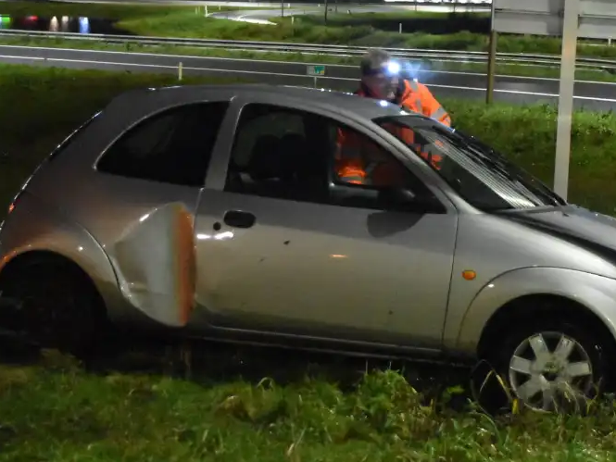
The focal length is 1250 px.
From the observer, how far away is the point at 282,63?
35584mm

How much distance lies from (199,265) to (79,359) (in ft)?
2.92

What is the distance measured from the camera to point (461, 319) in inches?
240

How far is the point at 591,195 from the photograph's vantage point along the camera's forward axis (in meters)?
14.2

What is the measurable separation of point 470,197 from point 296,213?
35.0 inches

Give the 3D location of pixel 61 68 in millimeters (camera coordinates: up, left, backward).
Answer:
(4013, 6045, -31172)

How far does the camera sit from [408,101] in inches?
328

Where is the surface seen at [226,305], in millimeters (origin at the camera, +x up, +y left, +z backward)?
(-385, 422, -6529)

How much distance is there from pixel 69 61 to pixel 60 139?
1479 cm

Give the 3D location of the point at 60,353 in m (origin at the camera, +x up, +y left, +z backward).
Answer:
(-0.66, 1.33, -6.83)

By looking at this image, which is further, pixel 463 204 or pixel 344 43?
pixel 344 43

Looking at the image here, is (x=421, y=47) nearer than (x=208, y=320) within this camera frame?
No

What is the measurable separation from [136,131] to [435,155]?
5.41 ft

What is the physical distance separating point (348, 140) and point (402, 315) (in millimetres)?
976

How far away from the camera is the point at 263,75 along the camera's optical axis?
104 feet

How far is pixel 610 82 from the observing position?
30232mm

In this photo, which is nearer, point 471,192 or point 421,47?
point 471,192

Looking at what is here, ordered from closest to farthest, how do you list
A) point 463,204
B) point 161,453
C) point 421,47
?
point 161,453, point 463,204, point 421,47

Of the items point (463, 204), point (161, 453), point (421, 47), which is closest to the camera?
point (161, 453)

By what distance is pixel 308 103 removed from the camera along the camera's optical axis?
6.68m

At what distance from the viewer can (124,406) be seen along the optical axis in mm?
5944

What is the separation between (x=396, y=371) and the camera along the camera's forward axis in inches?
250

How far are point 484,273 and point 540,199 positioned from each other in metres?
0.99
